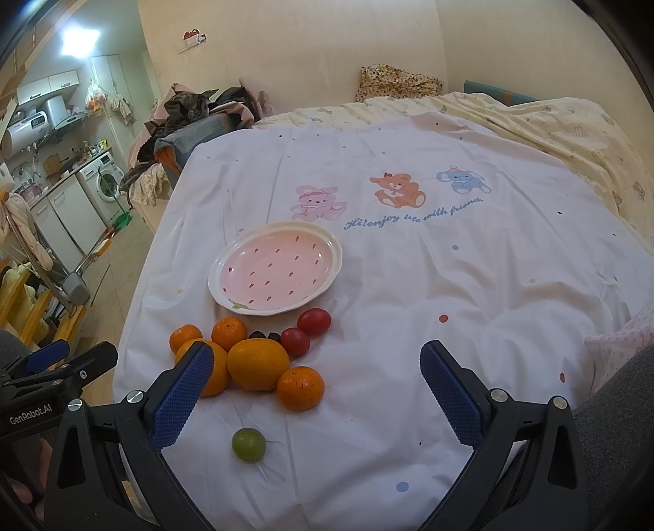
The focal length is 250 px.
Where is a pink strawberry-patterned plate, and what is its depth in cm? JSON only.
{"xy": [278, 266], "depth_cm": 38.5}
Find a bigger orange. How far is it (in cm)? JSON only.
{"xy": [301, 386], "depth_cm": 20.4}
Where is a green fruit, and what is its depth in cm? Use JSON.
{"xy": [248, 443], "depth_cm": 17.3}
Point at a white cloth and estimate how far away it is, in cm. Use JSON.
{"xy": [527, 266], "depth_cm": 25.9}
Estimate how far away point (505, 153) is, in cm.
52.6
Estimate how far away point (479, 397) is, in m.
0.06
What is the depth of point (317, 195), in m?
0.52
